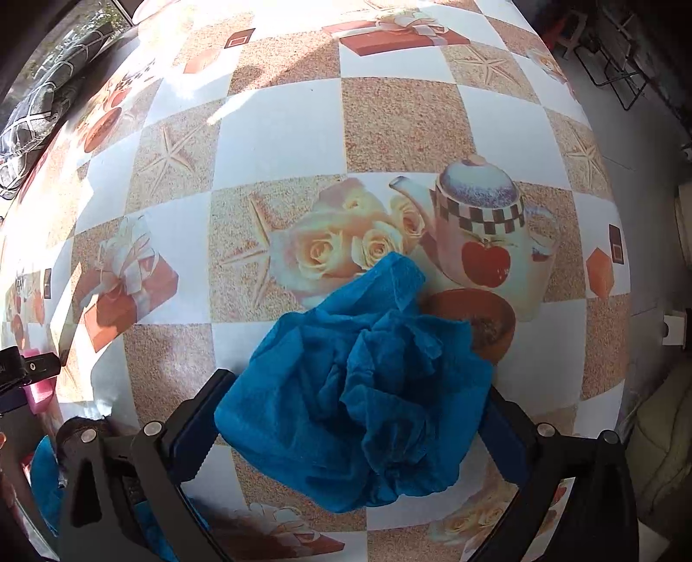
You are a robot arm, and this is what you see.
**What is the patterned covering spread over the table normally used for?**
A tablecloth is normally used to protect and decorate a table.

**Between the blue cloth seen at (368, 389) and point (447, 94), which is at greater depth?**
As for the blue cloth seen at (368, 389) and point (447, 94), the farther away is point (447, 94).

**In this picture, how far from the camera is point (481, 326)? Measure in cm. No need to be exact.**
In camera coordinates, point (481, 326) has a depth of 11 cm.

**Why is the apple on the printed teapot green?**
The apple on the printed teapot is actually red, not green.

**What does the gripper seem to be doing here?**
It seems to be picking up or handling a crumpled piece of fabric on a table.

